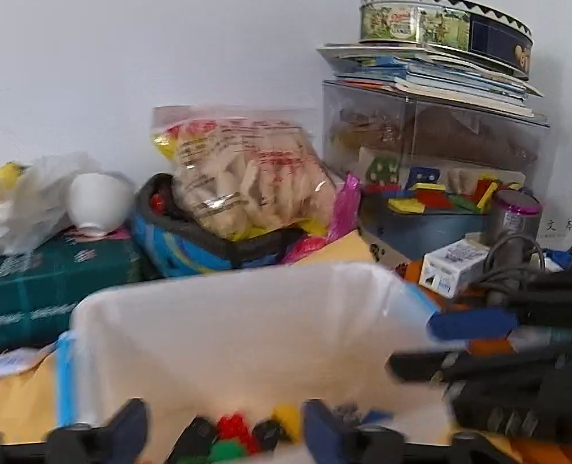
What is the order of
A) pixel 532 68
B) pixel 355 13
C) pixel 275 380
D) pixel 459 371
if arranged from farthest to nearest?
1. pixel 355 13
2. pixel 532 68
3. pixel 275 380
4. pixel 459 371

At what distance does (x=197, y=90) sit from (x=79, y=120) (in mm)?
183

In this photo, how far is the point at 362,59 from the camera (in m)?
0.58

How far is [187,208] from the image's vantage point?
1.733 ft

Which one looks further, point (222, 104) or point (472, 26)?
point (222, 104)

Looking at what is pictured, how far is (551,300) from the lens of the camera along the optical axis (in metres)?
0.18

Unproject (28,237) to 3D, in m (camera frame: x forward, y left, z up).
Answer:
(0.490, 0.334, 0.004)

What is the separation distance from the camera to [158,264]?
538 mm

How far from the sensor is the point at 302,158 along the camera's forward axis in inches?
22.49

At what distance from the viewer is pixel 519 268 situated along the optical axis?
0.43 meters

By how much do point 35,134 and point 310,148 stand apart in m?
0.40

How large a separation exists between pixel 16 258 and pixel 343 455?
527 millimetres

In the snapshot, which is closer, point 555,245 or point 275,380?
point 275,380

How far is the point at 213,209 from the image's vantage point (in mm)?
516

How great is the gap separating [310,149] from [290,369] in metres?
0.33

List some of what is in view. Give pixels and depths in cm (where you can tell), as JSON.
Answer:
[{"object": "green box", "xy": [37, 295], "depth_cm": 43.8}, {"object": "white plastic bin", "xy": [226, 318], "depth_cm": 34.1}, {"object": "snack bag", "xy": [248, 175], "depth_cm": 54.0}, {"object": "clear case", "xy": [437, 135]}]

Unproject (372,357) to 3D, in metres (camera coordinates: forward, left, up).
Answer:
(0.382, -0.083, -0.114)

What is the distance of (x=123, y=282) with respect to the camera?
1.582 feet
